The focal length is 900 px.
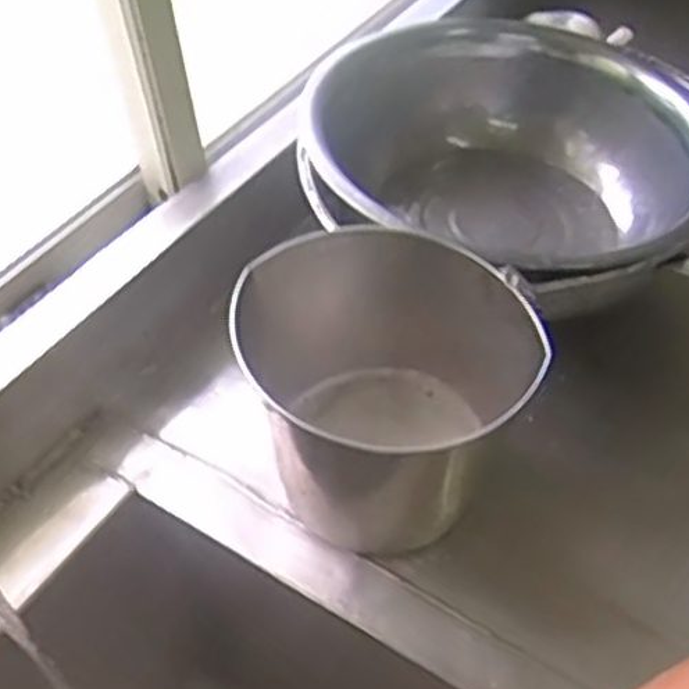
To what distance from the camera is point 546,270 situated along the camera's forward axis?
0.744m

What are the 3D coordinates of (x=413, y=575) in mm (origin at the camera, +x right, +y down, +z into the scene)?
(56, 187, 730)

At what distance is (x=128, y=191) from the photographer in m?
0.979

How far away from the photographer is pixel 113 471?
80.7cm

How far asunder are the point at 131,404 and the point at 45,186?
0.281 meters

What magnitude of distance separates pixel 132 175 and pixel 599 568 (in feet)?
2.017

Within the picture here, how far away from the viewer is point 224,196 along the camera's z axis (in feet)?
3.110

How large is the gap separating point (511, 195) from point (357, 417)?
387mm

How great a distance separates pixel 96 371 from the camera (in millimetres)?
869

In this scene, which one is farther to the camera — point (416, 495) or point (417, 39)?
point (417, 39)

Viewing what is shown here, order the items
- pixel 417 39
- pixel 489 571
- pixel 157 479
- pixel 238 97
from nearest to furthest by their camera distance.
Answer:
1. pixel 489 571
2. pixel 157 479
3. pixel 417 39
4. pixel 238 97

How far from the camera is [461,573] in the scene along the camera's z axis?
2.384 feet

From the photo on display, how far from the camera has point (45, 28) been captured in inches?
35.82

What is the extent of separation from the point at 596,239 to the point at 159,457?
513 mm

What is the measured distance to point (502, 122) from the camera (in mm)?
1003

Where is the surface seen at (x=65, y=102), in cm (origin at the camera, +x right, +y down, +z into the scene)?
(-28.8, -25.1, 94.4)

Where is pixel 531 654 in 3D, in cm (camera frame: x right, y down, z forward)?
(14.4, 23.8, 68.7)

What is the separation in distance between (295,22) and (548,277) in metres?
1.041

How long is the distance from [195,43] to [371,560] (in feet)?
4.006

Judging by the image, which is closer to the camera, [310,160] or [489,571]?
[489,571]

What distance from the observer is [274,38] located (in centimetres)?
165.9

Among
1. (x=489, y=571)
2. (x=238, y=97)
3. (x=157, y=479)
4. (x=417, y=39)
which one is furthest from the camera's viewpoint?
(x=238, y=97)

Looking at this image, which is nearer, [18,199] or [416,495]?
[416,495]
